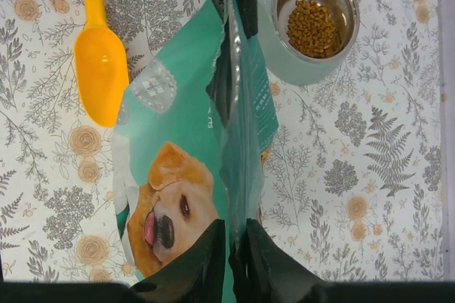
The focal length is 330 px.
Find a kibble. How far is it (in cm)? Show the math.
Position in the image: (312, 30)
Opposite edges: (287, 29), (337, 29)
Apparent span = 337 − 287 = 50 px
Real span ≈ 7.8 cm
Depth = focal length × real span ÷ apparent span = 330 × 7.8 ÷ 50 = 51.5 cm
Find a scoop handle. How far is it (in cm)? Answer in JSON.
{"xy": [93, 15], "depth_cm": 39.1}
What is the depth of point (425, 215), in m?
0.583
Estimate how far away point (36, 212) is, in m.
0.419
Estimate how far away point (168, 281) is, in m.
0.078
